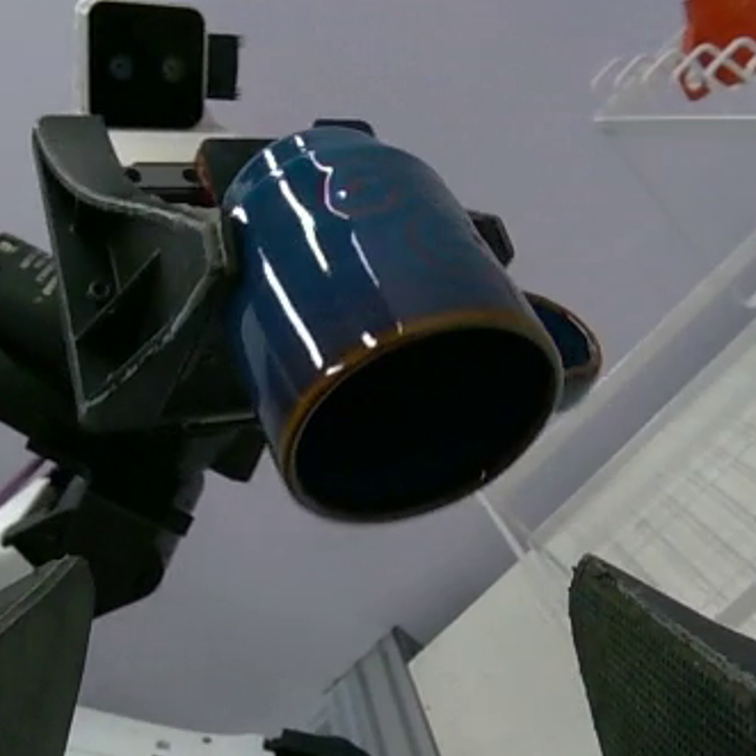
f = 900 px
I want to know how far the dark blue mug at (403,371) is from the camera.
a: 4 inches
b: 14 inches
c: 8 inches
c
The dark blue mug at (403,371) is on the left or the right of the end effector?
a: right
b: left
a
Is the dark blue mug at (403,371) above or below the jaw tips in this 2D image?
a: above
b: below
a
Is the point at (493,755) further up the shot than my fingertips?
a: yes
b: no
b
